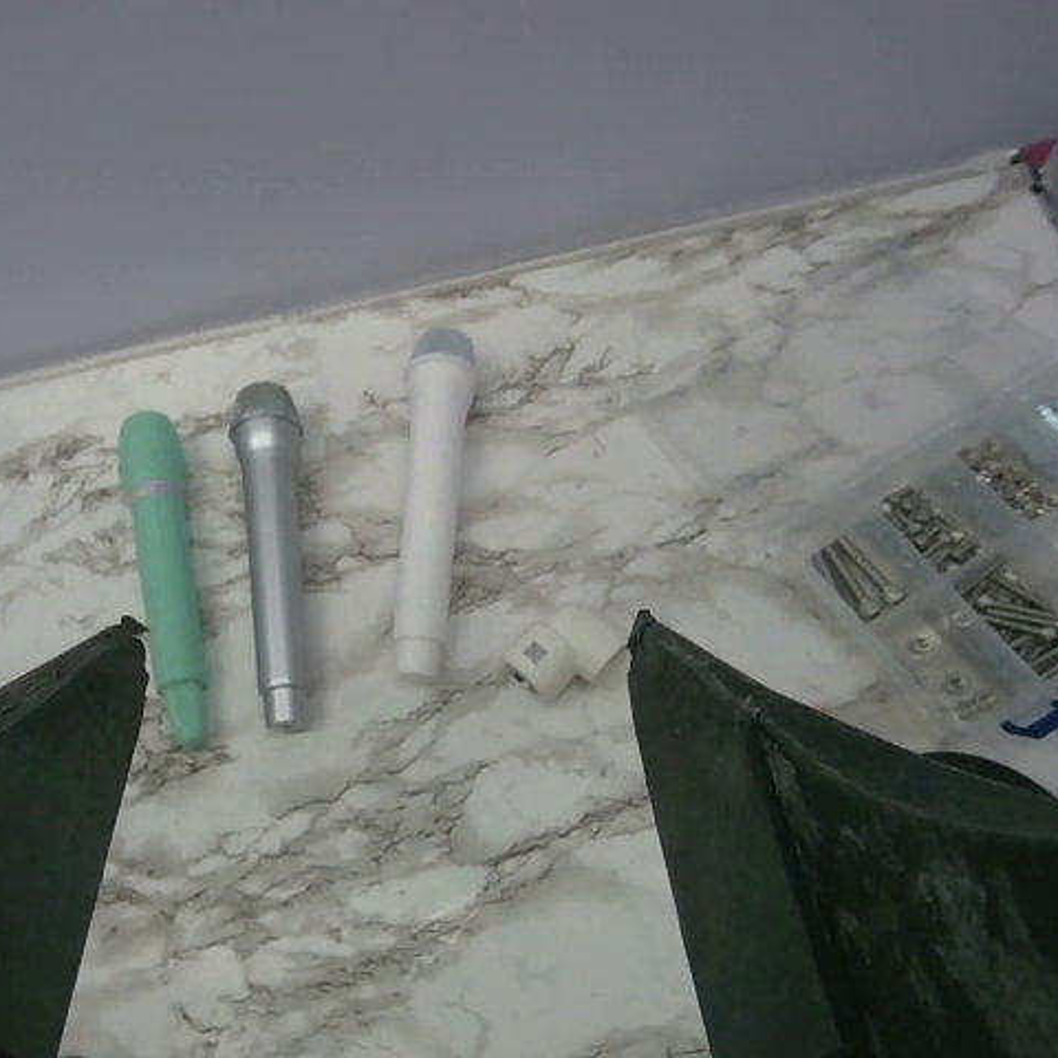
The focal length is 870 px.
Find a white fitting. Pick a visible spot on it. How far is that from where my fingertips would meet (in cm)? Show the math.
Where the fingertips would meet: at (384, 648), depth: about 14.9 cm
White fitting: at (574, 644), depth: about 46.3 cm
Forward = object depth - fingertip depth = 46.3 - 14.9 = 31.4 cm
Right of the fingertips: about 8.8 cm
Down from the fingertips: about 4.0 cm
Straight-line distance = sqrt(forward^2 + right^2 + down^2) = sqrt(31.4^2 + 8.8^2 + 4.0^2) = 32.9 cm
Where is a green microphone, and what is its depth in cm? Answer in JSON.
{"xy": [153, 461], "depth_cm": 58.0}
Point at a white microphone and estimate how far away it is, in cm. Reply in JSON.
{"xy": [441, 380], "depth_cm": 56.8}
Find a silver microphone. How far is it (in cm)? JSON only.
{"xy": [265, 430], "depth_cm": 56.9}
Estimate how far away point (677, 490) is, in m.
0.526
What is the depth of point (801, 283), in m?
0.574
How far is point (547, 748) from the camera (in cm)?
47.5
